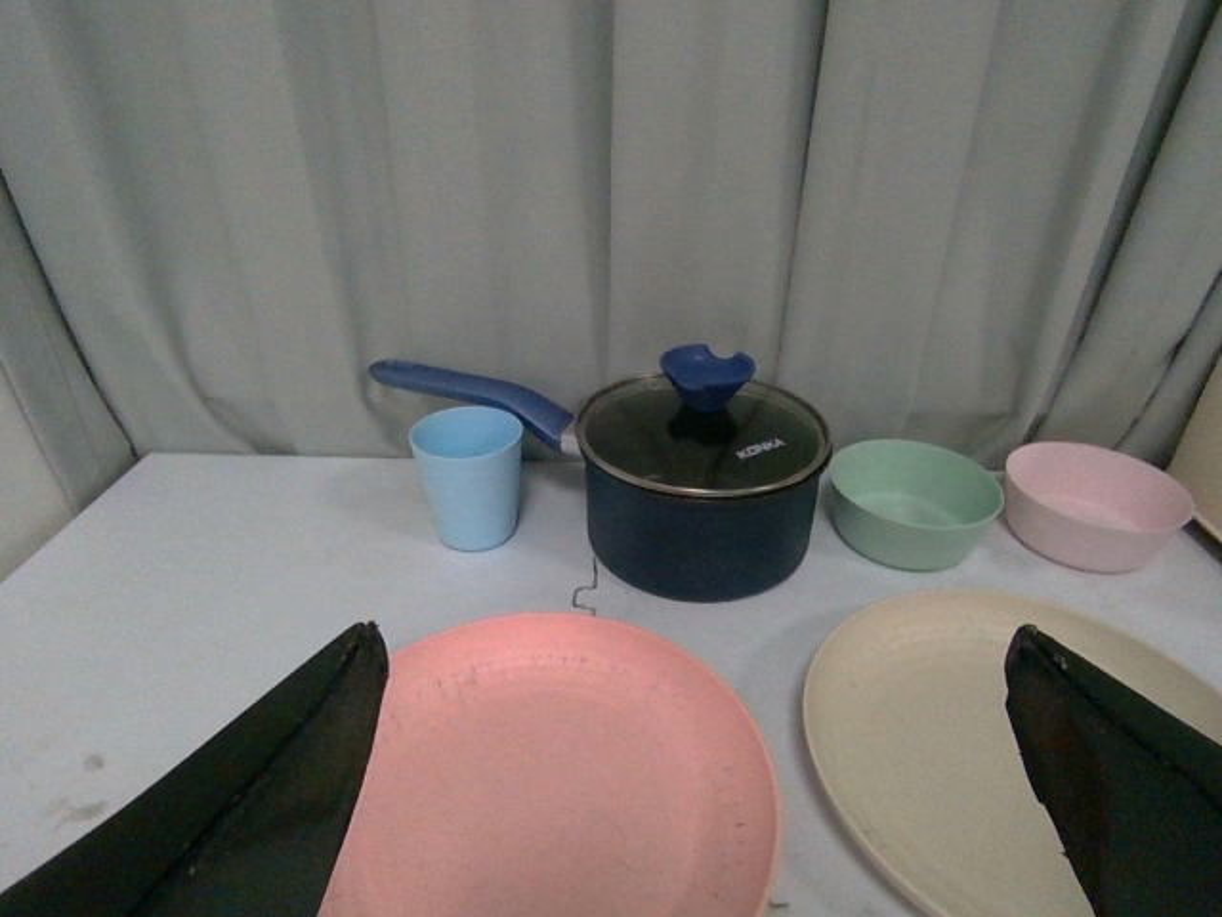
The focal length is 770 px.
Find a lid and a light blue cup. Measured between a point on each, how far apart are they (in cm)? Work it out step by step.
Lid: pixel (766, 440), depth ≈ 49.2 cm
Light blue cup: pixel (485, 501), depth ≈ 52.1 cm
Difference across the image ≈ 19.0 cm
Depth difference = 52.1 − 49.2 = 2.9 cm
Total distance = √(difference across the image² + depth difference²) = √(19.0² + 2.9²) = 19.2 cm
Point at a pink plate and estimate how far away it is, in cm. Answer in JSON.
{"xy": [566, 768], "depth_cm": 38.3}
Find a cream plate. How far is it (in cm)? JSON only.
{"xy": [913, 749], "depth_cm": 39.3}
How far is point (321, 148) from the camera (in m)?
0.495
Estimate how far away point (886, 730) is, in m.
0.403
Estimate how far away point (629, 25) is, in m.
0.445
